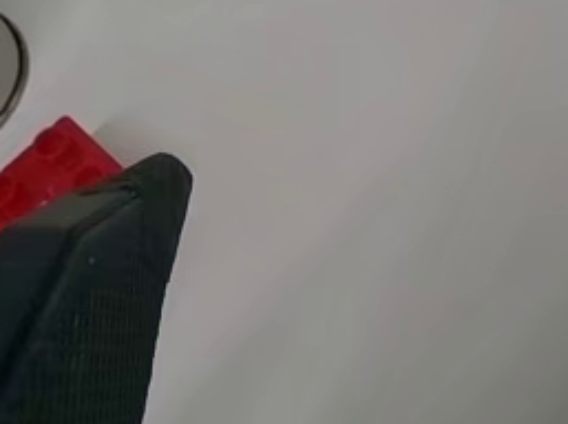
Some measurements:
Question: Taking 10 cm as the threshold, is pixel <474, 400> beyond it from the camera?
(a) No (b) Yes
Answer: b

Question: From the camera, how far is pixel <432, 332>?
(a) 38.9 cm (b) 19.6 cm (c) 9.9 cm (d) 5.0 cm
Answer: b

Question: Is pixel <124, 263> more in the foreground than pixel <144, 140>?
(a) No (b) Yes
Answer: b

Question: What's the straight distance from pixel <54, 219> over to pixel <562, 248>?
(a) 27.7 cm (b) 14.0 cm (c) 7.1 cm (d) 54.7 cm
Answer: b

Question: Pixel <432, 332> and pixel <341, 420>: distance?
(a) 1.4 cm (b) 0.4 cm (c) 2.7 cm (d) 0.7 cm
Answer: c

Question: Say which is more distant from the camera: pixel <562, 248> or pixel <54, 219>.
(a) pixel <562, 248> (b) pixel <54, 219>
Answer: a

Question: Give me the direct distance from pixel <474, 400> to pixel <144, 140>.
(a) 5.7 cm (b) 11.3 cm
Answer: b

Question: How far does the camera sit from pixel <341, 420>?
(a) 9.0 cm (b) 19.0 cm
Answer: b

